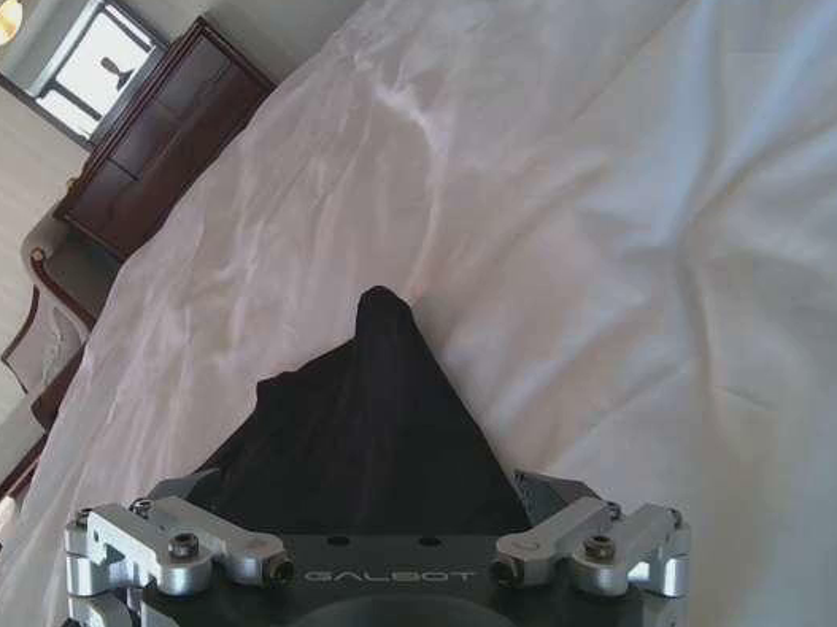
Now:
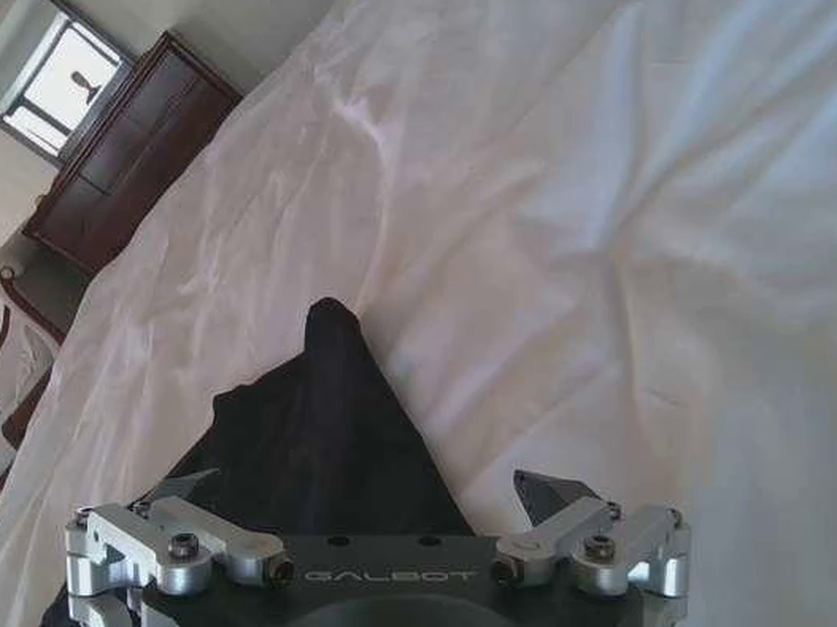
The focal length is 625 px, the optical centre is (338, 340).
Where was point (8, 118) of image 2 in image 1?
[41, 100]
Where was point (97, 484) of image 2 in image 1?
[134, 468]
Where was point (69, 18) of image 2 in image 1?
[103, 1]
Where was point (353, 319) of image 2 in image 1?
[405, 308]
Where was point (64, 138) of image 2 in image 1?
[95, 123]
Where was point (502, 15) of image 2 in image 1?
[561, 2]
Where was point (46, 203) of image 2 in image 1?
[77, 187]
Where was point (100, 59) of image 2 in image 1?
[131, 44]
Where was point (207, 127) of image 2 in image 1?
[237, 114]
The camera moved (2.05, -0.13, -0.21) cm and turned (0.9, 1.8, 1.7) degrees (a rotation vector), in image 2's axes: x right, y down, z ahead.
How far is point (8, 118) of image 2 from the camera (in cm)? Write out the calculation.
Same point in image 1: (41, 100)
Lens distortion: small
Without the rotation = (41, 100) rotated by (-0.9, -1.8, -1.7) degrees = (11, 117)
Shift in x = 11 - 8 = 3 px, too small to triangulate
Depth ≈ 300.7 cm
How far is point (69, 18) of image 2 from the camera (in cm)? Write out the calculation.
Same point in image 1: (103, 1)
Lens distortion: small
Without the rotation = (103, 1) rotated by (-0.9, -1.8, -1.7) degrees = (72, 17)
Shift in x = 72 - 69 = 3 px, too small to triangulate
Depth ≈ 286.1 cm
